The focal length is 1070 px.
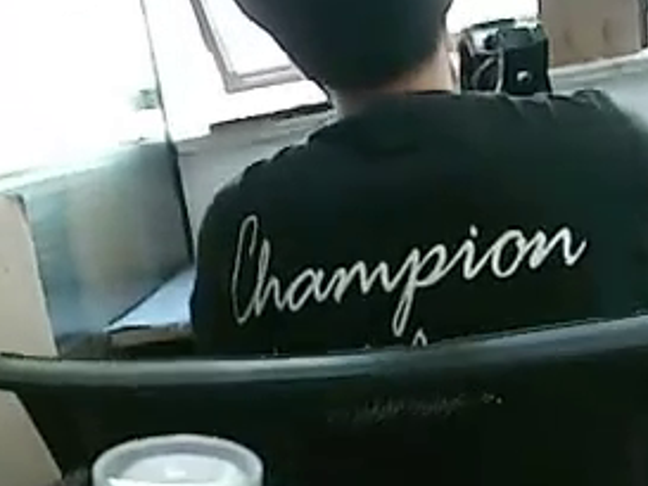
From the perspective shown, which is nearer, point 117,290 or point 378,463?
point 378,463

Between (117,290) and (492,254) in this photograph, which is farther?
(117,290)

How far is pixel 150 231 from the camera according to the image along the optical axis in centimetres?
193.1

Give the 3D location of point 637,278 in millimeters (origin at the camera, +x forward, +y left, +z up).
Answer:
(850, -240, -29)

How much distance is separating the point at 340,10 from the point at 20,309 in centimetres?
70.2

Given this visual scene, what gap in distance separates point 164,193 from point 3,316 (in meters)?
0.675

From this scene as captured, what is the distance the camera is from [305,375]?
590mm

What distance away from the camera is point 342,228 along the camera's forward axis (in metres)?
0.880

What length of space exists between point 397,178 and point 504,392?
32.5 centimetres

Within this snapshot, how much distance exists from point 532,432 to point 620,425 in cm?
4.6

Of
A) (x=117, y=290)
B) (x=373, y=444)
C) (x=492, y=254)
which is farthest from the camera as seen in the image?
(x=117, y=290)

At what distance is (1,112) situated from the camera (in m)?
1.559

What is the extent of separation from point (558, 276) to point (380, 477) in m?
0.278

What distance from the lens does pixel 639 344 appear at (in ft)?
1.792

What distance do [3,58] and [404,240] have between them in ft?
3.093

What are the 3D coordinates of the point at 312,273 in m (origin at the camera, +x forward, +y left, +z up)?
(0.880, 0.010, -0.025)

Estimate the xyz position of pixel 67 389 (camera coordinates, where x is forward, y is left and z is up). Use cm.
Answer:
(62.9, 15.4, -8.8)

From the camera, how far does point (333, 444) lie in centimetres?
61.8

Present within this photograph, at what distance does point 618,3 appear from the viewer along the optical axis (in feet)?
6.669

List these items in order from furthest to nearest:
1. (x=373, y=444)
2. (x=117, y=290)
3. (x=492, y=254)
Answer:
(x=117, y=290) → (x=492, y=254) → (x=373, y=444)

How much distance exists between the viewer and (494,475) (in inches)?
24.13

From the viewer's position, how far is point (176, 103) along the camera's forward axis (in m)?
2.147
